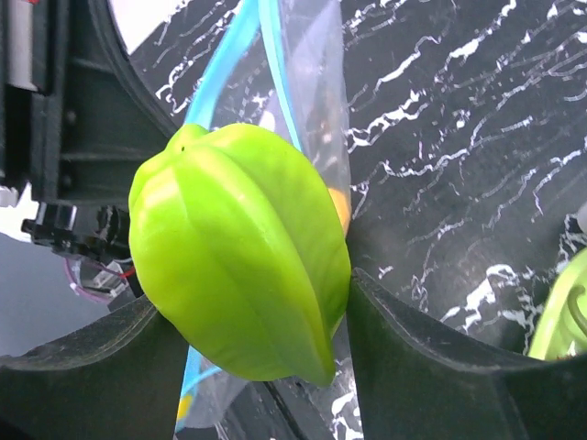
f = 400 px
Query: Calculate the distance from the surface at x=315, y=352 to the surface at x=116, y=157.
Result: 12.4 centimetres
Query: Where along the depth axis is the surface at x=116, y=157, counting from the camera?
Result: 17.3 centimetres
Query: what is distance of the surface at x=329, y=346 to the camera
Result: 11.7 centimetres
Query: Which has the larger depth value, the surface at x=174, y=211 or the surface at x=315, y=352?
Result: the surface at x=315, y=352
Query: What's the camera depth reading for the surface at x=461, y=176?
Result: 38.5 centimetres
